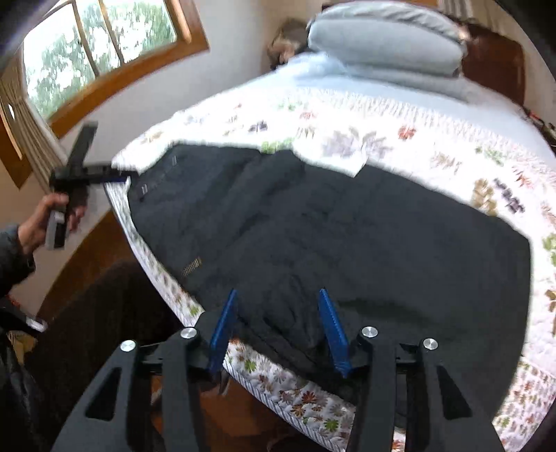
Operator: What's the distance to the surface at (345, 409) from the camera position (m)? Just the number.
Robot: 0.142
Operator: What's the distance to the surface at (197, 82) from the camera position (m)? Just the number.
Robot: 1.308
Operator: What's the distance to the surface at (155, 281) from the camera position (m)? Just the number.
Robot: 0.301
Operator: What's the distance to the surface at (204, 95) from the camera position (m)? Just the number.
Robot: 1.420
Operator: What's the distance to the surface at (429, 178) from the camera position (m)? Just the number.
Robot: 0.285
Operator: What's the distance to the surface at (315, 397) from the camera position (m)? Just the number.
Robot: 0.159
